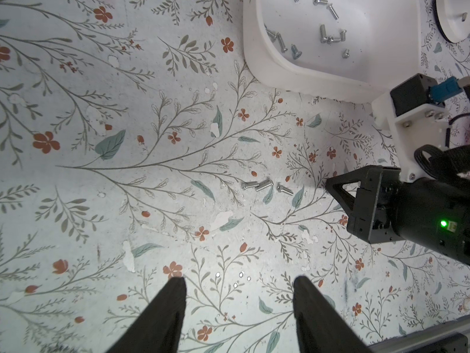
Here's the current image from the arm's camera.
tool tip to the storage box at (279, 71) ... 18.8 centimetres
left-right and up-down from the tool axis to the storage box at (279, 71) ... right 3.7 centimetres, up 8.5 centimetres
